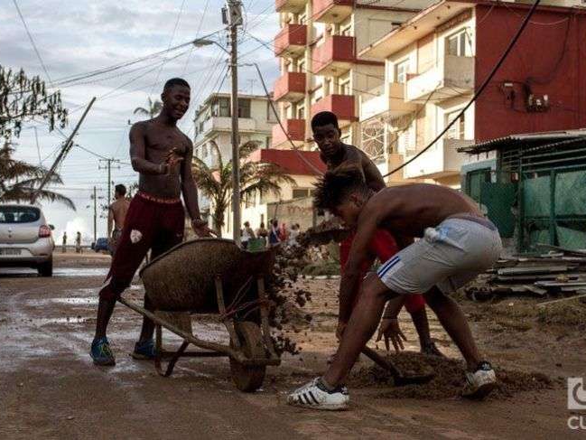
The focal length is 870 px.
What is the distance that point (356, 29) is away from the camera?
137 ft

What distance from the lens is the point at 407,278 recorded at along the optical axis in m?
4.42

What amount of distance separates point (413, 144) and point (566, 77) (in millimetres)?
7012

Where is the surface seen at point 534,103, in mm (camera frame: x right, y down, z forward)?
(8146, -3921, 29314)

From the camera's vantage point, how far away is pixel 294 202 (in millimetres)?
40906

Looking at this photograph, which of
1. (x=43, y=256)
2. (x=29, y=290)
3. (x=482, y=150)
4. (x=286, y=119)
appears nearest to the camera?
(x=29, y=290)

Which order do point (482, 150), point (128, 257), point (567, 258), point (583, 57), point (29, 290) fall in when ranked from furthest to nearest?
point (583, 57) > point (482, 150) > point (29, 290) > point (567, 258) > point (128, 257)

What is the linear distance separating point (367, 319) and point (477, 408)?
0.79 m

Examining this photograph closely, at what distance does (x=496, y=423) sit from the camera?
4.23m

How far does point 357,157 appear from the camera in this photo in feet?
19.5

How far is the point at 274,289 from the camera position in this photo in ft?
17.9

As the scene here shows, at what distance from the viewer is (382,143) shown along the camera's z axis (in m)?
38.4

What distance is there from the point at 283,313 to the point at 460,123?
25.9m

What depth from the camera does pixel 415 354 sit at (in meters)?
6.01

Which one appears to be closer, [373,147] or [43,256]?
[43,256]

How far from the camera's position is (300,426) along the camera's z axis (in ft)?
13.4

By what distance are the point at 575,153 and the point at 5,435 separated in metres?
17.2

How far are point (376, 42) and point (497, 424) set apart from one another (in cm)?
3166

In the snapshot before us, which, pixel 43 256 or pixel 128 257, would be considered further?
pixel 43 256

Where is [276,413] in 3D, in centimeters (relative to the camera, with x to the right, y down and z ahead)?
(-8, 98, 441)

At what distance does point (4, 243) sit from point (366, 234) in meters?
14.8

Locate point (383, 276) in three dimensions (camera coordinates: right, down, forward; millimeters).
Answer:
(463, 287, 4467)

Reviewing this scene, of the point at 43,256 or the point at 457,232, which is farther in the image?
the point at 43,256
